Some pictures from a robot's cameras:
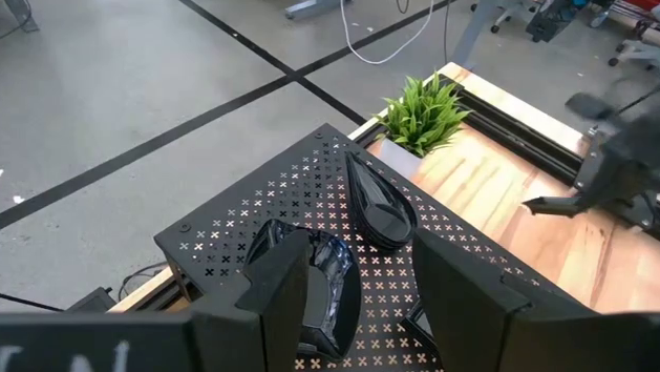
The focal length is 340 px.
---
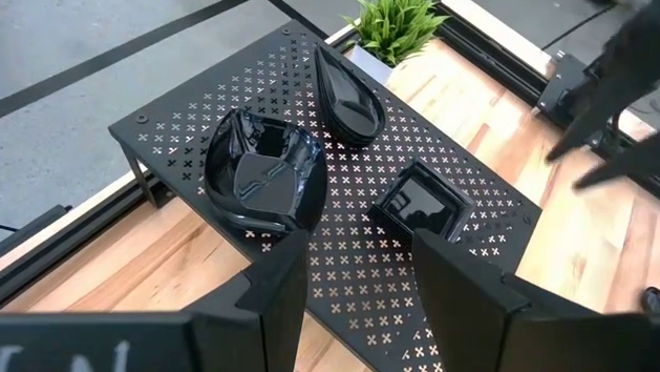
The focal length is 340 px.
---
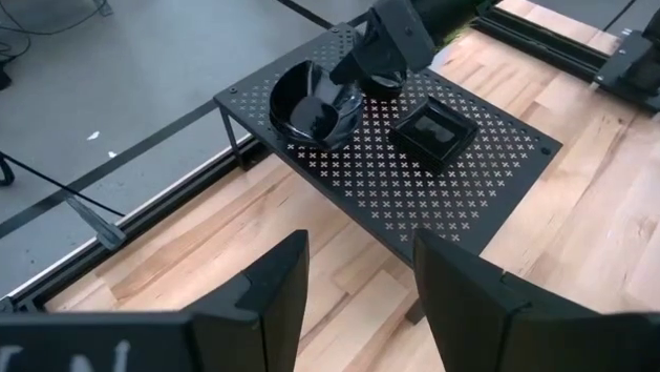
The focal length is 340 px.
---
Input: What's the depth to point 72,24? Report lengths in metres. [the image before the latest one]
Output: 1.47 m
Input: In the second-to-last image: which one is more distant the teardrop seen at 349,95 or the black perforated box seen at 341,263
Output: The teardrop
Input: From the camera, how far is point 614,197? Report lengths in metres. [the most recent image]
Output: 0.48 m
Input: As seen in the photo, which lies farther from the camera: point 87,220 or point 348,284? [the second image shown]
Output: Point 87,220
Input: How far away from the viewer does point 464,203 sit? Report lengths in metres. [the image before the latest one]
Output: 0.27 m
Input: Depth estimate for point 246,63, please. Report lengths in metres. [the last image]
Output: 1.94 m
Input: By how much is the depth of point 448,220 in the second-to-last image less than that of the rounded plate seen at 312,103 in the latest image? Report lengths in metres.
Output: 0.09 m
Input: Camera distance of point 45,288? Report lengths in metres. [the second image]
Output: 0.31 m
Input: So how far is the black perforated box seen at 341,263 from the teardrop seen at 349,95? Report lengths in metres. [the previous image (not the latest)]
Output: 0.14 m
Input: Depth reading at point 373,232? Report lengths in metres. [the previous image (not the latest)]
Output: 0.27 m
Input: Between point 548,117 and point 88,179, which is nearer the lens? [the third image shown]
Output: Point 548,117
